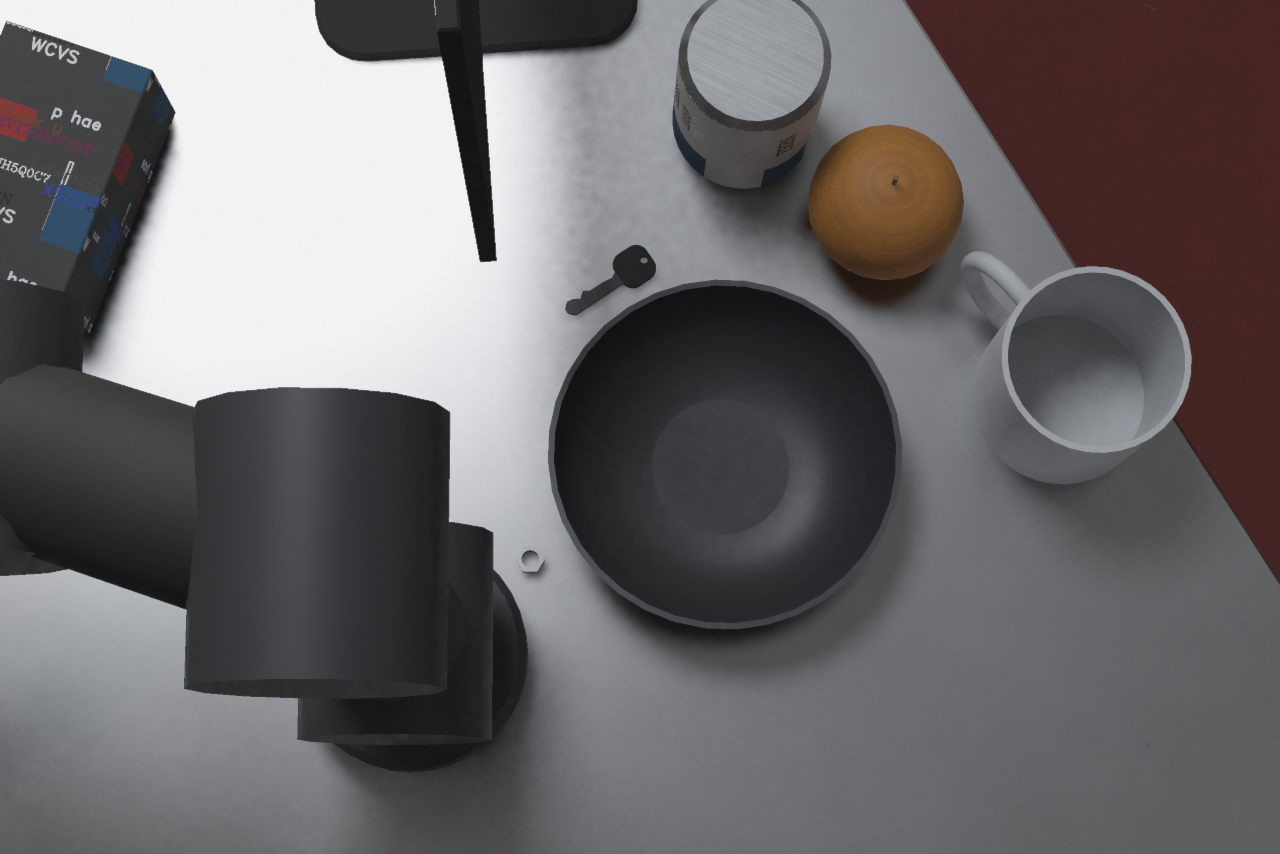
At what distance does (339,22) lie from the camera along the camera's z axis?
1.320 meters

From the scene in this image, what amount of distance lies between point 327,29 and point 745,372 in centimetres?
28.3

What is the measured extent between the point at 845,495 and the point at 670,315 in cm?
12.7

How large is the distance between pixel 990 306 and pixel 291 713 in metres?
0.408

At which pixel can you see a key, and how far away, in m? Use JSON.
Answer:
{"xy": [622, 275], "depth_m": 1.306}

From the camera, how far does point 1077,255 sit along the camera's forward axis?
83.32 inches

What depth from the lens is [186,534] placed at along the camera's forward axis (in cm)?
84.3

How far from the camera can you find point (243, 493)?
82.7cm

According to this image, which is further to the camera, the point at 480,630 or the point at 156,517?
the point at 480,630

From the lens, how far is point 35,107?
1.245 m

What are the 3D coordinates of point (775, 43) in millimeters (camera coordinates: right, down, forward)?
(65, -185, 1218)

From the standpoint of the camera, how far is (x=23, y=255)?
123.1 cm

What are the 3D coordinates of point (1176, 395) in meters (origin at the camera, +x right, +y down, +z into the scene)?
(0.257, -0.015, 1.210)

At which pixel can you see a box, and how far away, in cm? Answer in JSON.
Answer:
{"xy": [72, 160], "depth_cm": 124.0}

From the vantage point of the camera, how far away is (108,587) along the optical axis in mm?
1275

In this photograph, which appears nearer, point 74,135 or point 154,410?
point 154,410

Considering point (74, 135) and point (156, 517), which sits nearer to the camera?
point (156, 517)

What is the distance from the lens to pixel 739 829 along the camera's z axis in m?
1.259

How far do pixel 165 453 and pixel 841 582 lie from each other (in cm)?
46.5
